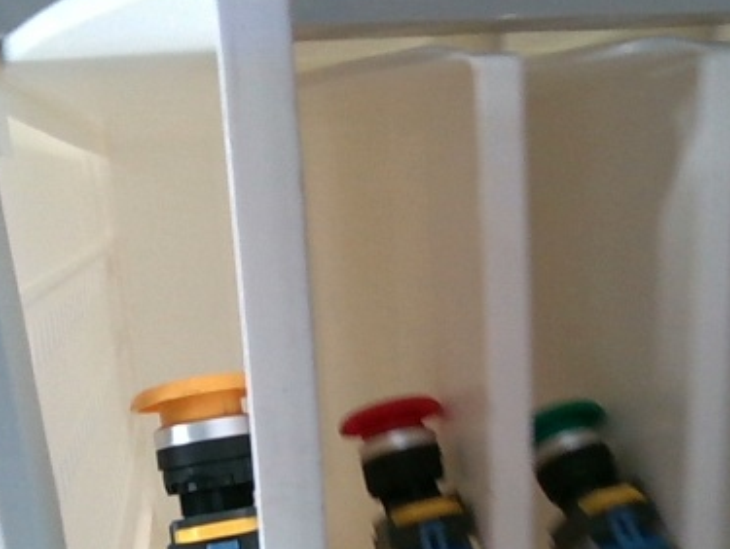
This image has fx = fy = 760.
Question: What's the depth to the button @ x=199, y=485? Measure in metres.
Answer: Somewhere near 0.263 metres.

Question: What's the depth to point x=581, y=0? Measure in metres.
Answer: Somewhere near 0.194 metres.

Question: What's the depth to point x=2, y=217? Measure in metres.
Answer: Somewhere near 0.178 metres.

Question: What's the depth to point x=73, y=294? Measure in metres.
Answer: Somewhere near 0.276 metres.

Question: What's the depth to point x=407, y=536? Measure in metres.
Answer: Somewhere near 0.244 metres.

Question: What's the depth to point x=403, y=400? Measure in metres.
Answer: Somewhere near 0.266 metres.

